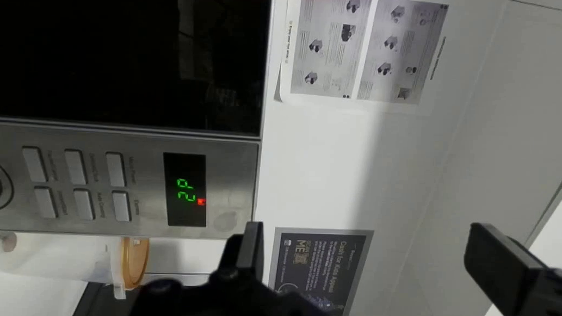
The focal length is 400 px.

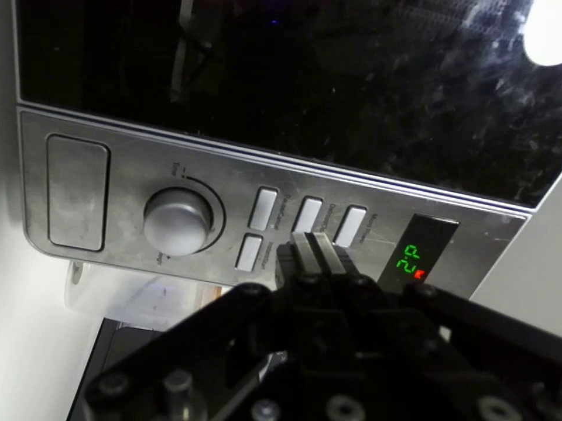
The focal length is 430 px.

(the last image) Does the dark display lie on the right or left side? Right.
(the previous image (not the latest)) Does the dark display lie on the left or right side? Left.
